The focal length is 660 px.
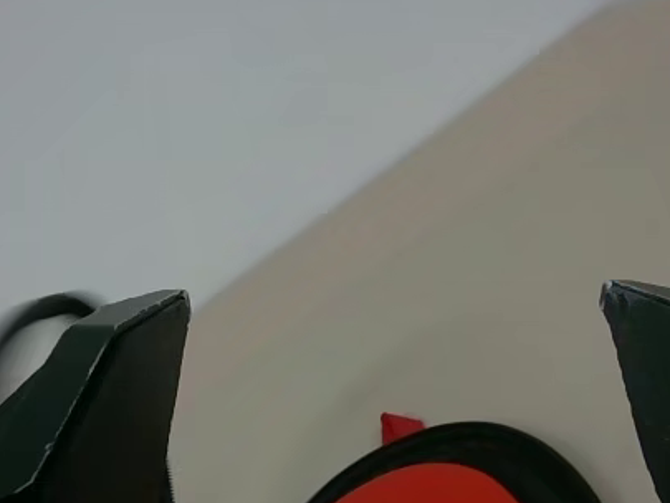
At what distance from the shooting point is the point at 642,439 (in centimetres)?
9.4

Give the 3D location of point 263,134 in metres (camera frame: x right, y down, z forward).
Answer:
(-0.067, -0.110, 0.611)

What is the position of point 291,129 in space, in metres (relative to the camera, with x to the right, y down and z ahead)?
(-0.041, -0.115, 0.612)

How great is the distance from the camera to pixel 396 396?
350 mm

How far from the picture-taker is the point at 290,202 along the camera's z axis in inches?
25.27

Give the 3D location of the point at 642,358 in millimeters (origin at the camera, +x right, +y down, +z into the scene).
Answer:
(44, 15, 94)

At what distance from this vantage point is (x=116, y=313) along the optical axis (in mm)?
84

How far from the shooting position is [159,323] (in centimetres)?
9.0

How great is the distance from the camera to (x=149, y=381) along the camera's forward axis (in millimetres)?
84

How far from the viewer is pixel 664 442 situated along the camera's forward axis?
88 millimetres

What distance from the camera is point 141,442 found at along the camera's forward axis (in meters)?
0.079

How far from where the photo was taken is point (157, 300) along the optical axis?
9.3 cm
